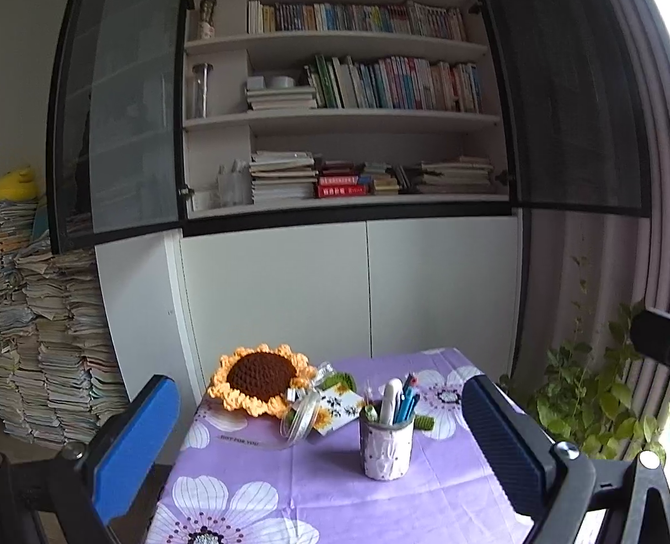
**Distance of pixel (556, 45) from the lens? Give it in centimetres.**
63.4 centimetres

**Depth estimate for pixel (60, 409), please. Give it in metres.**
0.906 metres

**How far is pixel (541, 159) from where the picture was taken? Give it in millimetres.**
841 millimetres

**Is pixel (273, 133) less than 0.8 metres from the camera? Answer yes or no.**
no

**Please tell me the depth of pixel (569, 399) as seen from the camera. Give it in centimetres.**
63.2 centimetres

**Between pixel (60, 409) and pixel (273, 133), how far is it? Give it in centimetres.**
132.8 centimetres

